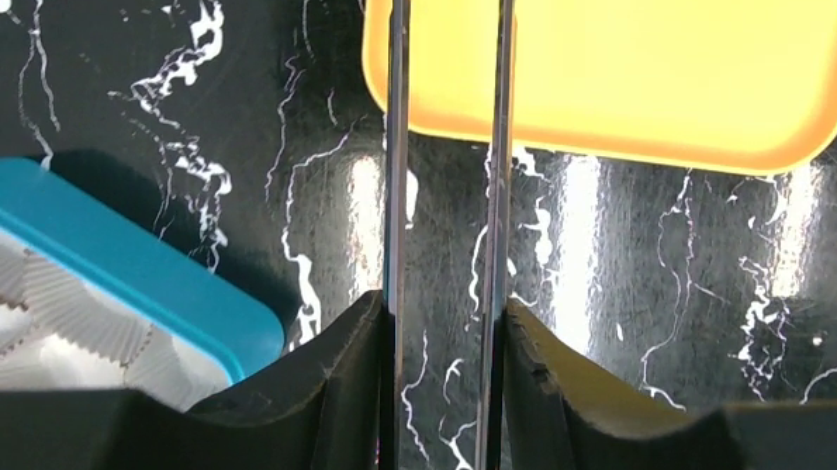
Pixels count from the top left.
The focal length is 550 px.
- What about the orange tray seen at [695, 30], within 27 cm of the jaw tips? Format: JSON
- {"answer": true}
